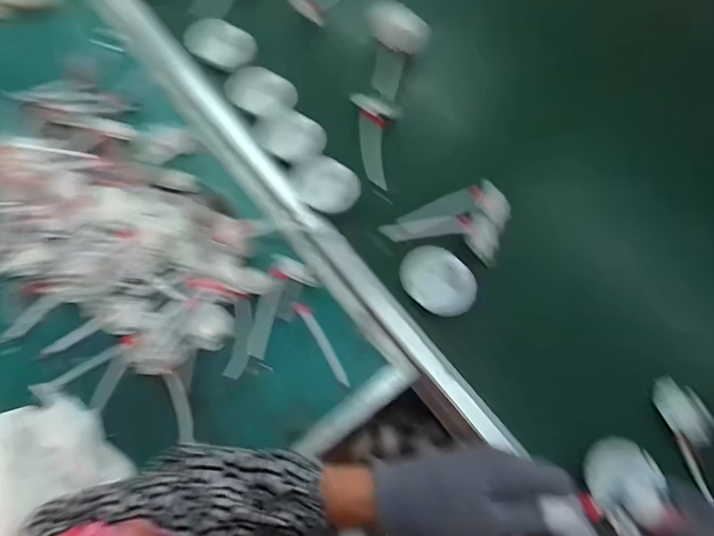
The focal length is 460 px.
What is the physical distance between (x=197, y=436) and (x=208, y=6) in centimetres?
67.0

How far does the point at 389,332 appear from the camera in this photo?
55.1cm

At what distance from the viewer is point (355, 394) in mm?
529

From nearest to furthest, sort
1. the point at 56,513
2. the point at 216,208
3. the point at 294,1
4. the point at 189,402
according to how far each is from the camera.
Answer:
the point at 56,513, the point at 189,402, the point at 216,208, the point at 294,1

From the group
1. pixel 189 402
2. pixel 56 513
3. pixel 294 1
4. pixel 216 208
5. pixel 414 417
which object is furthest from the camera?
pixel 294 1

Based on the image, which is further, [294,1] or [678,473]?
[294,1]

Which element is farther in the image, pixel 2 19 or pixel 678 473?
pixel 2 19

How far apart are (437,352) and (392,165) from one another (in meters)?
0.33

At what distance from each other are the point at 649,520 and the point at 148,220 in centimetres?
55.4

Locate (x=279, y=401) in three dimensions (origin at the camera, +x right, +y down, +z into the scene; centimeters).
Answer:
(-8.9, 15.4, 52.4)

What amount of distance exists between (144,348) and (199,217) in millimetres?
172

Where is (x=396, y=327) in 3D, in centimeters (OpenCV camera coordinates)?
(4.7, 7.1, 54.9)

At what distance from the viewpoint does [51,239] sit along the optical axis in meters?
0.55

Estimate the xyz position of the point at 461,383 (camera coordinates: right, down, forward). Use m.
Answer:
(0.118, 0.131, 0.523)

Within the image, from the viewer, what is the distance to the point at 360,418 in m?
0.52

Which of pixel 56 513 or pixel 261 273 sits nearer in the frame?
pixel 56 513

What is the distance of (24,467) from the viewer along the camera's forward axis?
1.477 ft

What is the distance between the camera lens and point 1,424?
0.48m

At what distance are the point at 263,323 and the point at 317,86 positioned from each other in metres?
0.46

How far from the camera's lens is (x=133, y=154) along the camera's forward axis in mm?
611

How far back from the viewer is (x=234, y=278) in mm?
549

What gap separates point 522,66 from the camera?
0.52 m

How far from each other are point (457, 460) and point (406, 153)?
0.50 m
